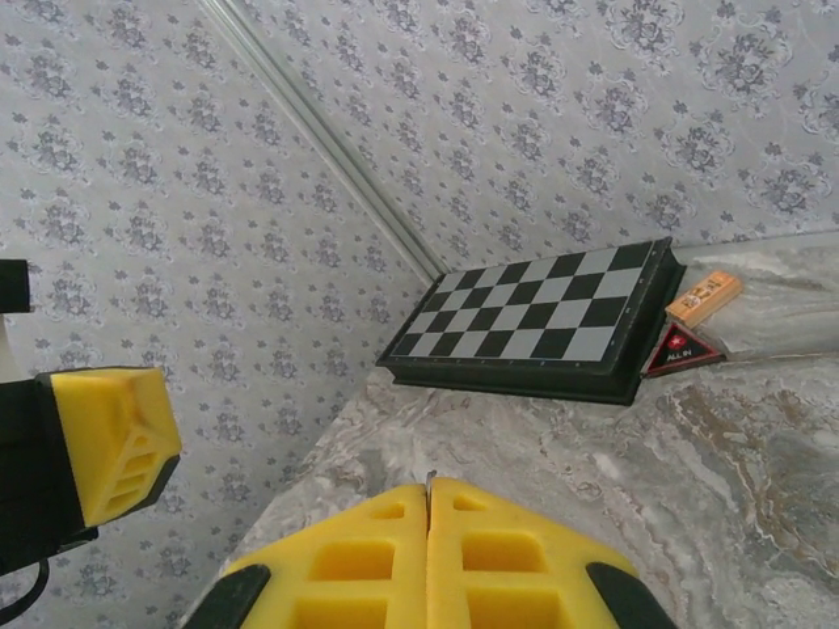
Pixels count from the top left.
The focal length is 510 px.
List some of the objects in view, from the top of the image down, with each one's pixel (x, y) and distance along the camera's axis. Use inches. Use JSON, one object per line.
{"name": "orange small box", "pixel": [716, 290], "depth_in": 18.2}
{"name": "black and white chessboard", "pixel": [584, 325], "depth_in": 19.6}
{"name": "red black triangular box", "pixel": [679, 349], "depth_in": 17.6}

